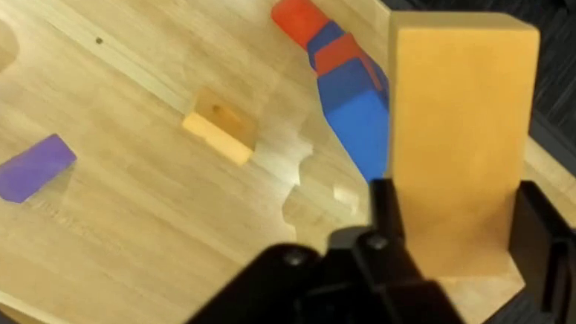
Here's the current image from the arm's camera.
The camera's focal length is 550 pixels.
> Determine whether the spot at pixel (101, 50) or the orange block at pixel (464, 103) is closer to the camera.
Looks like the orange block at pixel (464, 103).
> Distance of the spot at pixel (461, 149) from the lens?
16 cm or so.
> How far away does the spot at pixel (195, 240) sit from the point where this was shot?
I'd estimate 72 cm.
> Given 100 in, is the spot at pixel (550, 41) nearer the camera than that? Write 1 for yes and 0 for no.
1
